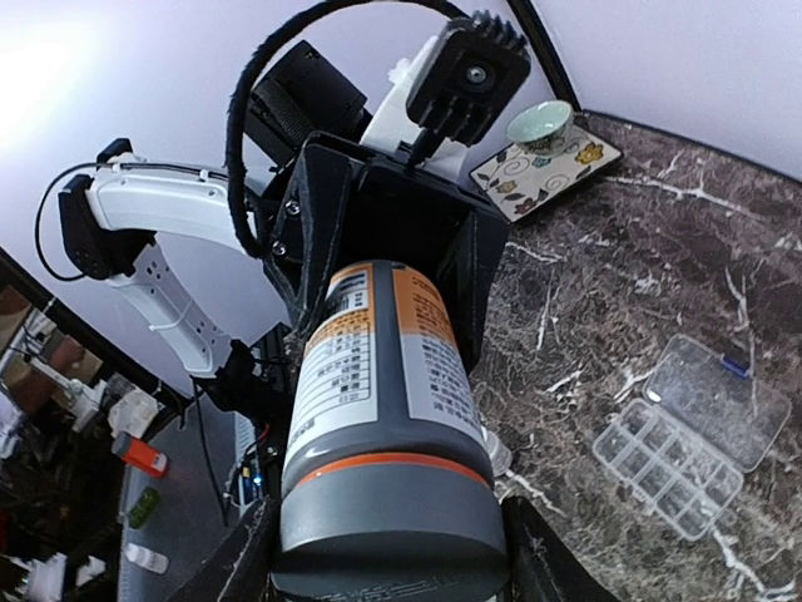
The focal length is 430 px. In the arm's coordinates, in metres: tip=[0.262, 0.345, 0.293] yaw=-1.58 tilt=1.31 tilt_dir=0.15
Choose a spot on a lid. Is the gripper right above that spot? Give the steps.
Lid: pixel (739, 414)
Going straight down, the gripper lands at: (390, 520)
Error right in the image ≈ 0.171 m
Error up in the image ≈ 0.103 m
Image right, in the arm's axes = (cos(yaw), sin(yaw)) = (cos(-1.58), sin(-1.58)) = (-0.009, -1.000)
Image up, in the arm's axes = (-sin(yaw), cos(yaw)) = (1.000, -0.009)
Move = error right × image right + error up × image up = 0.171 × (-0.009, -1.000) + 0.103 × (1.000, -0.009) = (0.101, -0.172) m
Target = tip + move = (0.262, 0.345) + (0.101, -0.172) = (0.363, 0.173) m
Length of the move = √(0.101² + (-0.172)²) = 0.199 m
Lined up (within 0.02 m)? 0.199 ≥ 0.02, so no
